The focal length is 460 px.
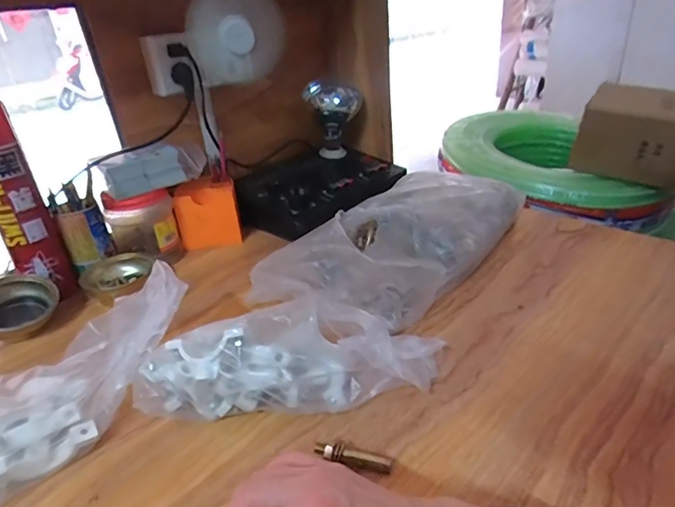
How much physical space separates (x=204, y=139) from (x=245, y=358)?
51.5 cm

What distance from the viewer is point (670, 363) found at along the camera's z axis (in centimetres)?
48.2

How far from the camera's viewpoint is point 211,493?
38.4 cm

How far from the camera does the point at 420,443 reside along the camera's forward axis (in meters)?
0.412

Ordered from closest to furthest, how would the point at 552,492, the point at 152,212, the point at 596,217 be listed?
the point at 552,492, the point at 152,212, the point at 596,217

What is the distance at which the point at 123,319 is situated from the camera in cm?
48.5

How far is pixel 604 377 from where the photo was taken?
0.469 meters

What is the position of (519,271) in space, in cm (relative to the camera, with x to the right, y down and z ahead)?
(25.6, 2.5, 65.0)

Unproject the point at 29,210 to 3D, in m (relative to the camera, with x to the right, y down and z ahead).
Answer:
(-0.403, -0.056, 0.605)

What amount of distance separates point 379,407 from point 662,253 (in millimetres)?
502

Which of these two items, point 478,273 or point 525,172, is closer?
point 478,273

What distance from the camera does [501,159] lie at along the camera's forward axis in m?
0.995

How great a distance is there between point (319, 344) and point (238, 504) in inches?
6.84

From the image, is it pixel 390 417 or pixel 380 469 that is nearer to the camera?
pixel 380 469

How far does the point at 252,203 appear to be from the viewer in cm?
82.9

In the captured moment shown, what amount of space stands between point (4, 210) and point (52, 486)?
1.192 ft

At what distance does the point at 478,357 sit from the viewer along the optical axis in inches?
20.02

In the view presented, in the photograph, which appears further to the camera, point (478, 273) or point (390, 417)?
point (478, 273)

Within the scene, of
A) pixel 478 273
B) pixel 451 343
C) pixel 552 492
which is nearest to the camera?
pixel 552 492

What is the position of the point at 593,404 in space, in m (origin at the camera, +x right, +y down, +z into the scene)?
(0.243, 0.144, 0.440)

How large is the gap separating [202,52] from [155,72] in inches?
3.13

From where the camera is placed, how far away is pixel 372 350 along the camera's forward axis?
427 millimetres

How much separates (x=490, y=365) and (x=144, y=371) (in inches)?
13.96
